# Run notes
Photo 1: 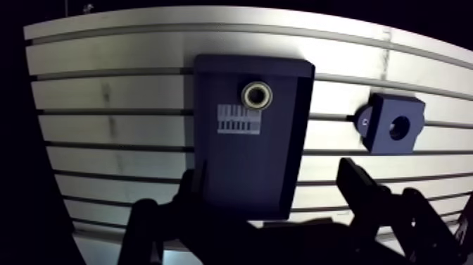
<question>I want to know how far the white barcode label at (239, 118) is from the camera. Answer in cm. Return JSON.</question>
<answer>{"value_cm": 31.3}</answer>
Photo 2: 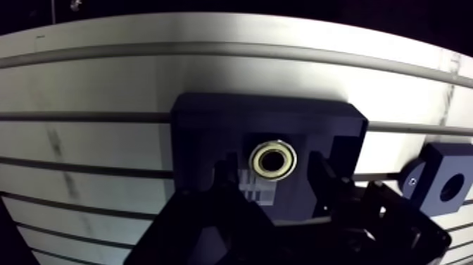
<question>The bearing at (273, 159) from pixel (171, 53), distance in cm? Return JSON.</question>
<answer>{"value_cm": 9.9}</answer>
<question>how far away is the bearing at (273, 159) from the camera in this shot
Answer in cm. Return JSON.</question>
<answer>{"value_cm": 18.3}</answer>
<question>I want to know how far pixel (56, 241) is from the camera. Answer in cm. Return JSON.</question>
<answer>{"value_cm": 26.5}</answer>
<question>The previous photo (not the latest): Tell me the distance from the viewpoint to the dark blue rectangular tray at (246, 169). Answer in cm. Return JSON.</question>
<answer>{"value_cm": 34.3}</answer>
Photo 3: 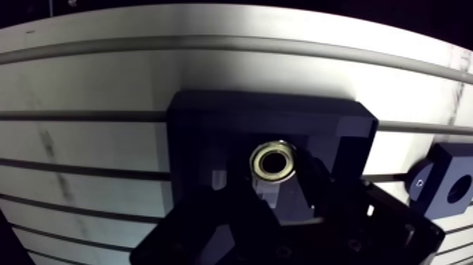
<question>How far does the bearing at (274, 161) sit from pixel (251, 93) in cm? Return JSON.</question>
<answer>{"value_cm": 4.9}</answer>
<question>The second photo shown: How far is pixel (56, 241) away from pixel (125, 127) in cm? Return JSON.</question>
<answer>{"value_cm": 20.2}</answer>
